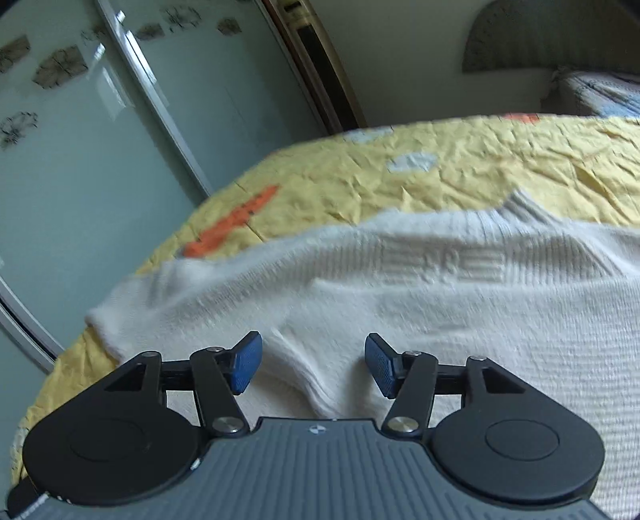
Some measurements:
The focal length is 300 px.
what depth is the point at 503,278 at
17.1 cm

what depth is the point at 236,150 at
104.5 cm

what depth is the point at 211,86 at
91.4 cm

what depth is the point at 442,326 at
15.1 cm

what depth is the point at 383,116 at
123.7 cm

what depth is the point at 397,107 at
117.9 cm

